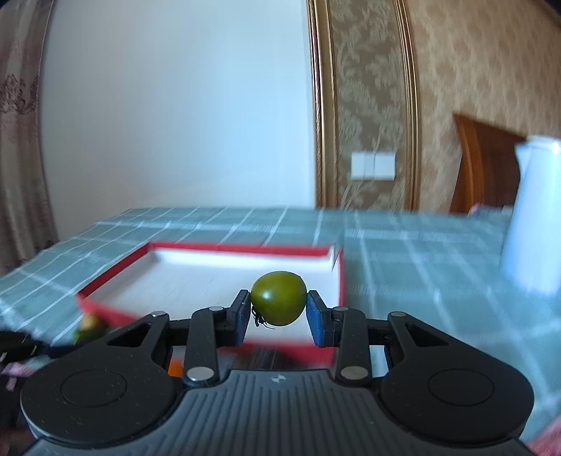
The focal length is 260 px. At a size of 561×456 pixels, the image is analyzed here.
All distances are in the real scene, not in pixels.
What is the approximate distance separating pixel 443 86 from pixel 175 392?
48.84 inches

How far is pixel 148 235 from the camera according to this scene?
544 millimetres

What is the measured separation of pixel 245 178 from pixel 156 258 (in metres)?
0.581

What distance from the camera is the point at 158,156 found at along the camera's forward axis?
2.919ft

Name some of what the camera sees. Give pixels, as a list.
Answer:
- red box [337, 281]

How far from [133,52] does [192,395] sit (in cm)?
116.1

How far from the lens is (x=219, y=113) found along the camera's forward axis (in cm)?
85.3

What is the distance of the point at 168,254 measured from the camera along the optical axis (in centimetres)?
41.2

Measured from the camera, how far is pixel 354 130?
81.8cm

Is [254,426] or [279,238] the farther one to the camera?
[279,238]

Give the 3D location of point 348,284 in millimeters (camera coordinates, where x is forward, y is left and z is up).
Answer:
(339, -95, -67)

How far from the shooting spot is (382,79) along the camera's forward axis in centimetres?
76.1

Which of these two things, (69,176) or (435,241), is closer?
(435,241)

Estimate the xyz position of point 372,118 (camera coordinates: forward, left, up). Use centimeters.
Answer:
(80.7, -33.0, 40.3)

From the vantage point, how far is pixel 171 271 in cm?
37.8

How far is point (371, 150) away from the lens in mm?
844

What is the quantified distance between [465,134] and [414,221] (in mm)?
632

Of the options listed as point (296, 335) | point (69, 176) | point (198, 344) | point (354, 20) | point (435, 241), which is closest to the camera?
point (198, 344)
